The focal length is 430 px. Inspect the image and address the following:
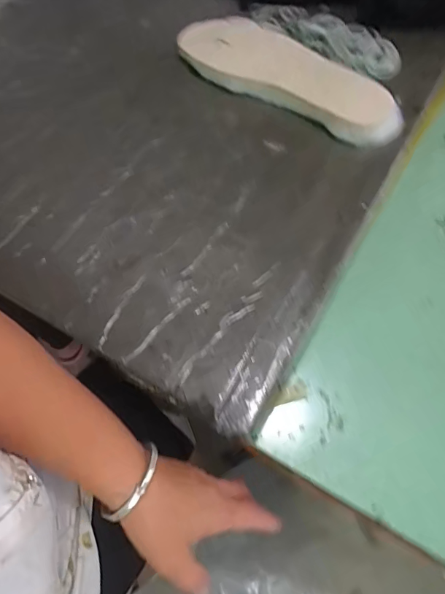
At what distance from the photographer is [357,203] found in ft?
1.377

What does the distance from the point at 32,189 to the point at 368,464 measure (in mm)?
421

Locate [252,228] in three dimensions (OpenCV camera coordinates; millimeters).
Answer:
(29, -66, 418)

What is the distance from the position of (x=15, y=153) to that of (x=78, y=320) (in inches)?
8.97

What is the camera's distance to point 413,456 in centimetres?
37.0

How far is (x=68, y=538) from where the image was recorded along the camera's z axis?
0.328 meters

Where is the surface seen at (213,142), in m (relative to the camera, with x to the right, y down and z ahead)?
(-0.010, -0.169, 0.476)

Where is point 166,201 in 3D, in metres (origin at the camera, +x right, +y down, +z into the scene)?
(-0.057, -0.098, 0.442)

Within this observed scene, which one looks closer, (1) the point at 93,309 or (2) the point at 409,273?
(1) the point at 93,309

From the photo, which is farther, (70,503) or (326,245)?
(326,245)

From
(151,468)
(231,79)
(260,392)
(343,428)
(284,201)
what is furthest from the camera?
(231,79)

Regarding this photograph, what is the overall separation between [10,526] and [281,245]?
11.70 inches

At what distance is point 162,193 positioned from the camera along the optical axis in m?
0.444

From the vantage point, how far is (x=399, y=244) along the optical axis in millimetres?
448

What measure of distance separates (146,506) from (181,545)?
0.045 meters

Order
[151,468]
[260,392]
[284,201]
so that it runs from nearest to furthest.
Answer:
[151,468], [260,392], [284,201]

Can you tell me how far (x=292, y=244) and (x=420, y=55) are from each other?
1.008ft

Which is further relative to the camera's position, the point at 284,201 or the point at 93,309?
the point at 284,201

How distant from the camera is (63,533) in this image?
0.324m

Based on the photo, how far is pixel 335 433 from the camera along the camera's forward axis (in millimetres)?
375

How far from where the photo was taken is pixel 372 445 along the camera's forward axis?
0.371 m

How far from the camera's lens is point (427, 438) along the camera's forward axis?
37.6cm

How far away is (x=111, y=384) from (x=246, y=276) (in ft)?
0.671
